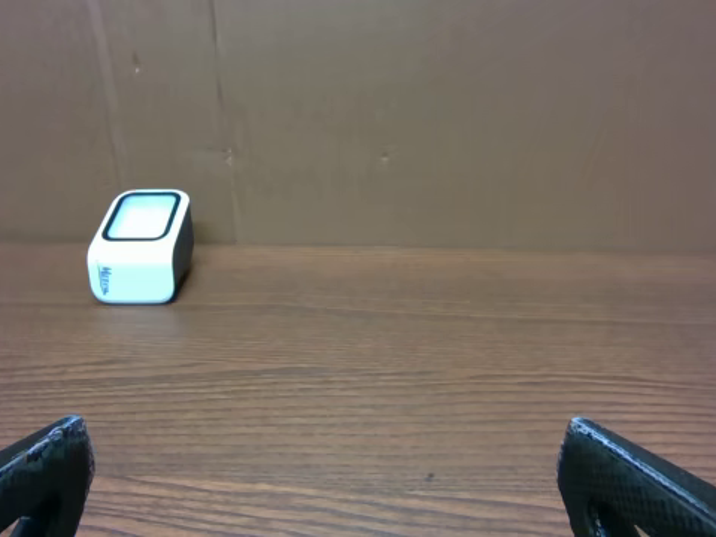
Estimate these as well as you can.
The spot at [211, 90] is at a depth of 56.5 cm.
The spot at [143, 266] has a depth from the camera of 47.7 cm.
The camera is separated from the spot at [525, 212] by 62.1 cm.
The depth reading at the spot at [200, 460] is 31.5 cm.
